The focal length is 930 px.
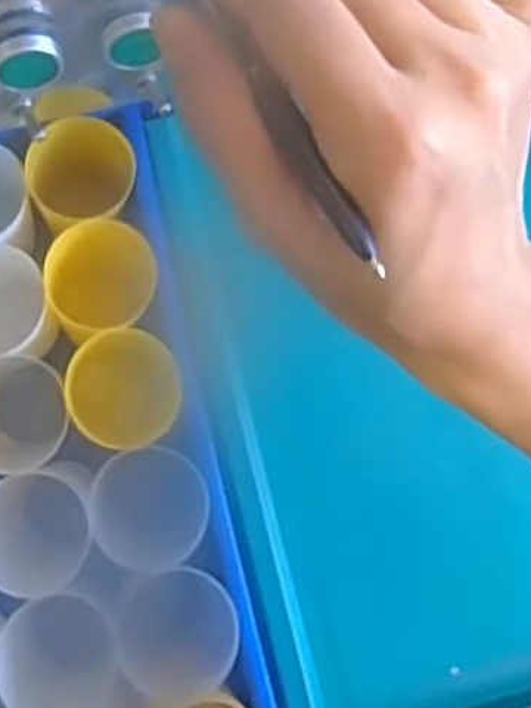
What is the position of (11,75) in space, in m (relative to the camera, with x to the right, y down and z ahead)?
(-0.100, -0.109, 0.346)

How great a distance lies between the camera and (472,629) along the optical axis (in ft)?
2.075

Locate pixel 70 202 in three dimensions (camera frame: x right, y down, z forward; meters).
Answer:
(-0.128, -0.099, 0.595)

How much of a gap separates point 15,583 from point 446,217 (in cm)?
37.1

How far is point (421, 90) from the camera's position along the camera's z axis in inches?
7.88

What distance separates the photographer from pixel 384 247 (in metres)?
0.214

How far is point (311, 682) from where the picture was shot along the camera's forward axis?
1.970ft

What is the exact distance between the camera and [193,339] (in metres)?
0.600

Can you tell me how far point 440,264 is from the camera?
22.4cm

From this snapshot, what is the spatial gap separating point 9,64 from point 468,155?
0.209 m

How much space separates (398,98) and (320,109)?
0.017 meters

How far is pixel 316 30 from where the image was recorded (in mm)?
193

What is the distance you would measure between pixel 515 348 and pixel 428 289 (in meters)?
0.038

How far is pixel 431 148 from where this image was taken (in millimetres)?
201

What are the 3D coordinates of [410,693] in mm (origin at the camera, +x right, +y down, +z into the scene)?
(86, 201, 633)

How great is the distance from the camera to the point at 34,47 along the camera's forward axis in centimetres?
33.7
